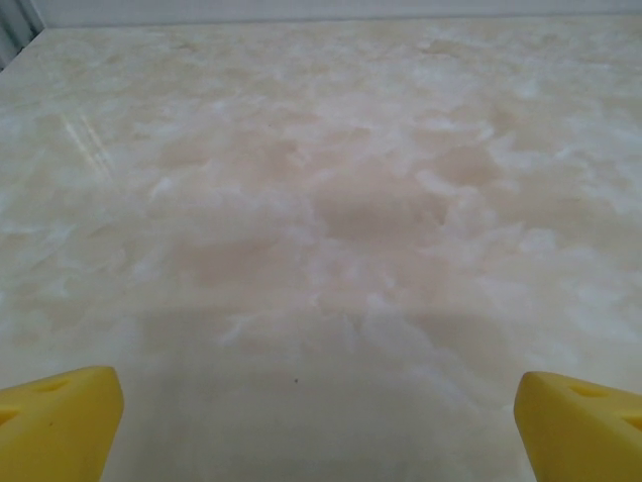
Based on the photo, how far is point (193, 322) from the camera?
0.570ft

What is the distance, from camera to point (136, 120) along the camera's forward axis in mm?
272

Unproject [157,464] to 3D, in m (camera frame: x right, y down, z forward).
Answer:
(-0.058, 0.080, 0.139)

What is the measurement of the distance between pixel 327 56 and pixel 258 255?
0.203 metres

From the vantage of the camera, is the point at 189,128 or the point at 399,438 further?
the point at 189,128

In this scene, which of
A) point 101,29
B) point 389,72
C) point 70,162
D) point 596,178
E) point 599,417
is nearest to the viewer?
point 599,417

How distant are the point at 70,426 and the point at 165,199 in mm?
164

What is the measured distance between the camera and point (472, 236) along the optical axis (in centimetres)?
20.0

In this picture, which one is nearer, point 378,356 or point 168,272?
point 378,356

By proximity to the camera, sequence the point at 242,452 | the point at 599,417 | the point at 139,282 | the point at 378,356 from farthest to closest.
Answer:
the point at 139,282, the point at 378,356, the point at 242,452, the point at 599,417

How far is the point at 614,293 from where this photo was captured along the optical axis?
178 mm

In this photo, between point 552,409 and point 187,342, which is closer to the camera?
point 552,409

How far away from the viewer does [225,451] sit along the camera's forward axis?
0.464ft

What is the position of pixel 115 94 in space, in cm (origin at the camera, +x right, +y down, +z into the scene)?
(-15.5, -11.0, 29.5)

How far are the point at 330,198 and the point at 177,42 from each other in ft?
0.774

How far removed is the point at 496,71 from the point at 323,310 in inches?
9.45

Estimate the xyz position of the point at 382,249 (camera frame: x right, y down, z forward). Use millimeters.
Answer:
(30, 4, 197)

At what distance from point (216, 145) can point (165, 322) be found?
12.5 cm

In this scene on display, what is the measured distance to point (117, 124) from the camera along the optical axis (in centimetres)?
27.0

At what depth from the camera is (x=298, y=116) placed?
10.60 inches

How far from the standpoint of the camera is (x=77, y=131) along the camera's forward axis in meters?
0.266

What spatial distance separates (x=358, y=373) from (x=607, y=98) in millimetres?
263

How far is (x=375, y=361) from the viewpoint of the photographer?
0.161m
